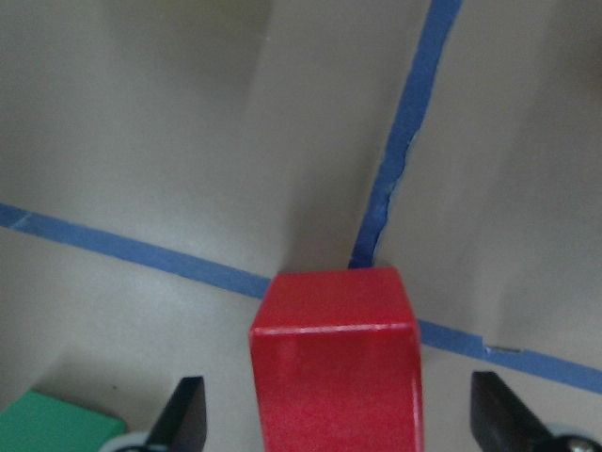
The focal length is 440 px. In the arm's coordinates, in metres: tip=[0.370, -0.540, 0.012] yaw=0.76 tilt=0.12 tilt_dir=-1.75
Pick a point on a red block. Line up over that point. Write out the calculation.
Red block: pixel (334, 368)
Spot straight below the gripper: (335, 383)
Gap right in the picture ≈ 0.001 m
Gap up in the picture ≈ 0.023 m
Picture right, in the arm's axes = (cos(yaw), sin(yaw)) = (cos(0.76), sin(0.76)) = (0.725, 0.689)
Picture up, in the arm's axes = (-sin(yaw), cos(yaw)) = (-0.689, 0.725)
Move = gap right * picture right + gap up * picture up = 0.001 * (0.725, 0.689) + 0.023 * (-0.689, 0.725) = (-0.015, 0.017) m
New position = tip + move = (0.370, -0.540) + (-0.015, 0.017) = (0.355, -0.523) m
Length of the move = sqrt((-0.015)^2 + 0.017^2) = 0.023 m
Lined up before moving (within 0.02 m)? 0.023 >= 0.02, so no
